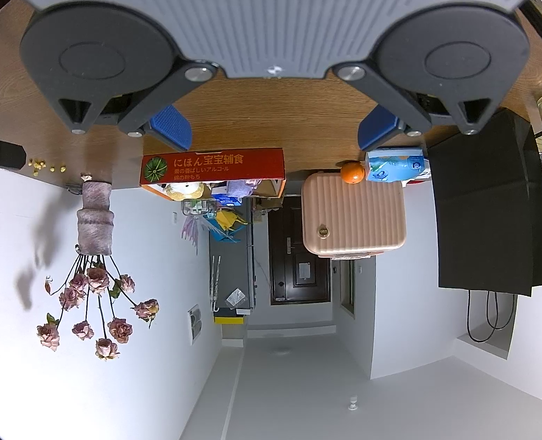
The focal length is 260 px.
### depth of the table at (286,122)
Approximately 0.42 m.

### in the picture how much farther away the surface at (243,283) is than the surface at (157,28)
Just about 3.19 m.

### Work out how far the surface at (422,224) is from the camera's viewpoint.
About 2.80 m.

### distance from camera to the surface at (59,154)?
I'd say 0.44 m.

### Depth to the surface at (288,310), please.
Roughly 4.86 m.

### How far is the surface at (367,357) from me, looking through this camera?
Approximately 2.84 m.

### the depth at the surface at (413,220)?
Close to 2.81 m.

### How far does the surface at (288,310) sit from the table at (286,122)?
I get 4.85 m.

